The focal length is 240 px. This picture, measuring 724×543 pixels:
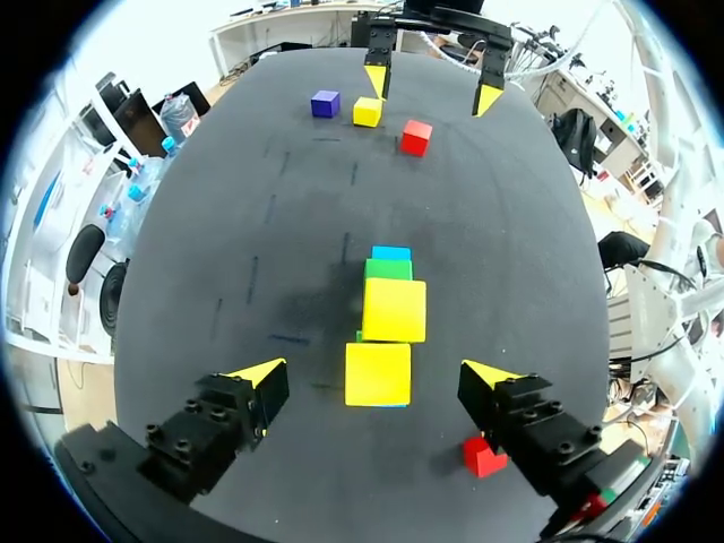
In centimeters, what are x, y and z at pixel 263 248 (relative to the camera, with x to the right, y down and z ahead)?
(-10.5, -2.7, 21.1)

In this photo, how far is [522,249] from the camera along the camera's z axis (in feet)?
0.761

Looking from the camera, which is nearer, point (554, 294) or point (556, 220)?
point (554, 294)

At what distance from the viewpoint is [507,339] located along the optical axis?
7.90 inches

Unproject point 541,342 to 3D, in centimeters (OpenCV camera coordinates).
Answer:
(18.0, 7.0, 20.2)

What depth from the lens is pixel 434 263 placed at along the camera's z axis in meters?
0.218

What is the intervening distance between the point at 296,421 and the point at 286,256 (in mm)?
149

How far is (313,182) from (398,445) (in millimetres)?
270

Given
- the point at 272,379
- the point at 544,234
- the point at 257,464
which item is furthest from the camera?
the point at 544,234

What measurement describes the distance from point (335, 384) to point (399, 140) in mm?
282

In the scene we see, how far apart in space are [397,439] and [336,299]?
0.445 feet

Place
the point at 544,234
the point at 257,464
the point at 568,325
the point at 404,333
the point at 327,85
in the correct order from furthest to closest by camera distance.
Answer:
1. the point at 327,85
2. the point at 544,234
3. the point at 568,325
4. the point at 257,464
5. the point at 404,333

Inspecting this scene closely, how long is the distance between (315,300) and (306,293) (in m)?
0.010

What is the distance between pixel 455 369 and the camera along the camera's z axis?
191mm

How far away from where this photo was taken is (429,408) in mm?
179

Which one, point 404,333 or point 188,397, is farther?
point 188,397

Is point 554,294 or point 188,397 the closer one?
point 188,397

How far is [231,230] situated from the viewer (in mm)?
215

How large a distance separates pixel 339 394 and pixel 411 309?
0.114 m

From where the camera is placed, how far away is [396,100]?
0.298 metres

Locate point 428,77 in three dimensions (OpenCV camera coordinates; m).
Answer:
(0.110, -0.395, 0.340)

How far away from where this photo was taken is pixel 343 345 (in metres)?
0.191

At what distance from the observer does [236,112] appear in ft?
0.910
